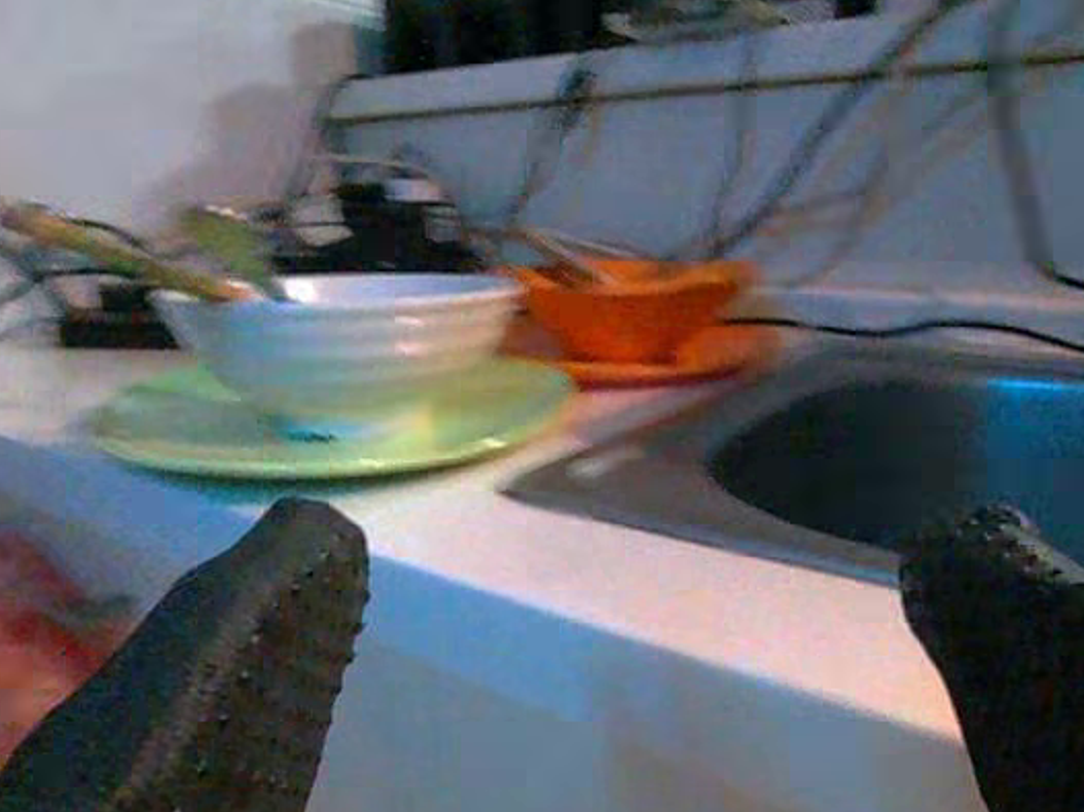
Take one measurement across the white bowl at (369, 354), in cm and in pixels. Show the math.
Physical size ≈ 12.2 cm
Opposite edges: (202, 361), (494, 349)
Apparent size = √((494 − 202)² + (361 − 349)²) = 292 px
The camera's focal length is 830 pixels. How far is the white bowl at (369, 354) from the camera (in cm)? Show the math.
Depth = focal length × physical size / apparent size = 830 × 12.2 / 292 = 34.7 cm
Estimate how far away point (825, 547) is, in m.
0.27
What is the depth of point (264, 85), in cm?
89.6
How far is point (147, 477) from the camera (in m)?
0.34
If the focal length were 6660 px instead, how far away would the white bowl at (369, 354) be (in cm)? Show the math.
Depth = focal length × physical size / apparent size = 6660 × 12.2 / 292 = 278.3 cm
